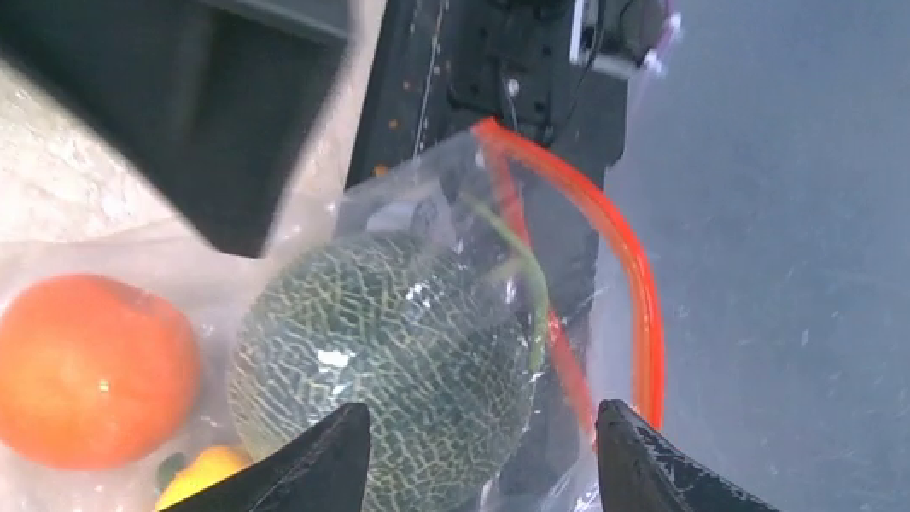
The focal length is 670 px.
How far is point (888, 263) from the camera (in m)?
0.456
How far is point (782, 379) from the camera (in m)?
0.406
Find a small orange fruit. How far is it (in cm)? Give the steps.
Position in the image: (87, 372)
Edge pixels: (53, 466), (124, 283)
Size in pixels = √((124 - 53)² + (466 - 283)²) = 196 px
Physical size ≈ 7.1 cm
Depth = focal length · physical size / size in pixels = 670 · 7.1 / 196 = 24.3 cm
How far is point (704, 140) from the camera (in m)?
0.433
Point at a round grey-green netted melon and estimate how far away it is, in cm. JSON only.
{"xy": [379, 321], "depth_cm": 22.7}
